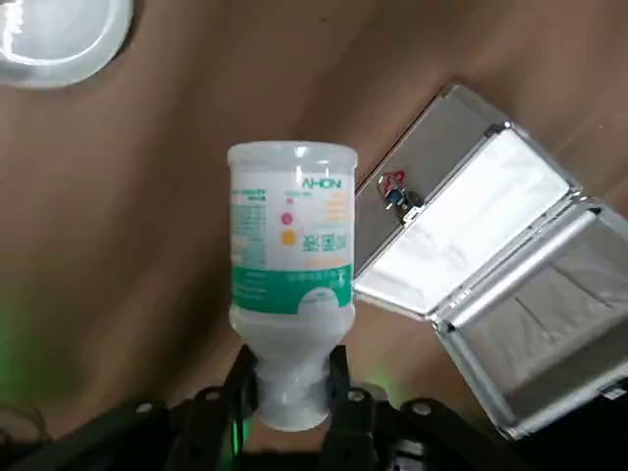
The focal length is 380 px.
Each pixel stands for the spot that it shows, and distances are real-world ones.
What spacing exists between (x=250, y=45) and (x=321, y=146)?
0.30 meters

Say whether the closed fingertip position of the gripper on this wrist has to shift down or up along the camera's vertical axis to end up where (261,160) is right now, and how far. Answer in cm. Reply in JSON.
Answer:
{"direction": "up", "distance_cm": 7.5}

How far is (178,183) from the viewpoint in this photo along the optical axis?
44.4 centimetres

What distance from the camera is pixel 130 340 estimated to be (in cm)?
60.5

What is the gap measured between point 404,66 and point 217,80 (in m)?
0.20

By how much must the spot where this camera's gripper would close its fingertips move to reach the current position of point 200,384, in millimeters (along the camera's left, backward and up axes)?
(213, -573, -225)

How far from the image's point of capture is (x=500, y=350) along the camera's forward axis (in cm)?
47.4

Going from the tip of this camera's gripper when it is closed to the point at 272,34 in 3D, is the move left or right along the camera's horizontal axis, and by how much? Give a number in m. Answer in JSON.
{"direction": "left", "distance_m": 0.033}

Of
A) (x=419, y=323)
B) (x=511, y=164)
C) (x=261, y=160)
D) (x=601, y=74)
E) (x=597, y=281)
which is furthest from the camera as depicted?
(x=419, y=323)

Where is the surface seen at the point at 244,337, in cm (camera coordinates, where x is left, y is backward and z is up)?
(2.4, -13.1, -3.3)

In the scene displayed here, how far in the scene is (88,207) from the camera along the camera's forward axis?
1.445 feet

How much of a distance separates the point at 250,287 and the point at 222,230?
0.39 metres

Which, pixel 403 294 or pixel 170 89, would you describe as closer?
pixel 170 89

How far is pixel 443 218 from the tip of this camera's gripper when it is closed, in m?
0.30

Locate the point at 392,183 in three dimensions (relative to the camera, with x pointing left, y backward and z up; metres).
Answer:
(-0.089, -0.437, 0.066)

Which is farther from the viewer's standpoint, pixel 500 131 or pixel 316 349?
pixel 500 131

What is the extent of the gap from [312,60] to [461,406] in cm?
105.4

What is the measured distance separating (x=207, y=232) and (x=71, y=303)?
227 mm

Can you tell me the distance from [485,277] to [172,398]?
24.46 inches

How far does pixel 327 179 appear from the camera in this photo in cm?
11.8

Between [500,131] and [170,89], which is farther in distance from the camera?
[170,89]

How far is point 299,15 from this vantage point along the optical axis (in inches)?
14.05

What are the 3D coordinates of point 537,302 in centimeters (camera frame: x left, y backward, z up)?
(-26.8, -45.8, -7.5)

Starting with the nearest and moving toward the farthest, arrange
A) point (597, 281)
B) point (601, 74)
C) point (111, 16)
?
1. point (111, 16)
2. point (597, 281)
3. point (601, 74)

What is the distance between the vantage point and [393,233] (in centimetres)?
41.1

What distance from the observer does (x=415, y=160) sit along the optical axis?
425mm

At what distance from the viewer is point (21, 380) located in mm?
614
